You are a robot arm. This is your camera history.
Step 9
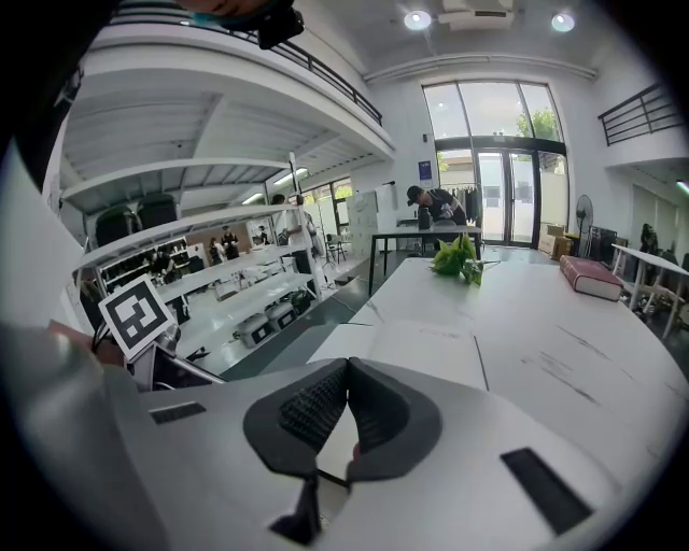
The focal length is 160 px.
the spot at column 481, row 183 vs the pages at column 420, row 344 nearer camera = The pages at column 420, row 344.
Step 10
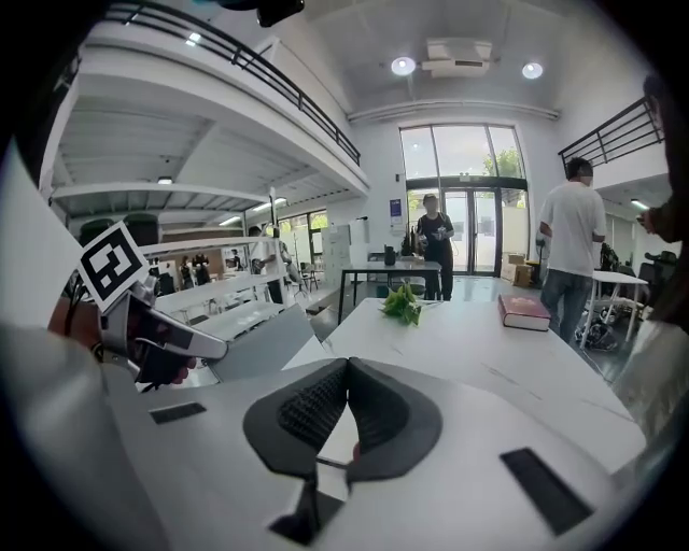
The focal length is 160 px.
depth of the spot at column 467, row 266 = 396 cm.
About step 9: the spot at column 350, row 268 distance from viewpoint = 390 cm.
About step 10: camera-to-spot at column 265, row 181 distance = 308 cm.
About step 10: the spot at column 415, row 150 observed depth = 382 cm.
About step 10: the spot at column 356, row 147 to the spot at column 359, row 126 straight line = 78 cm.
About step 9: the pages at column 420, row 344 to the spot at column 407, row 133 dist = 498 cm.
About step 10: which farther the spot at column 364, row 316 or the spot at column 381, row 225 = The spot at column 381, row 225.
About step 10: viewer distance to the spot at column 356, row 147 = 416 cm.
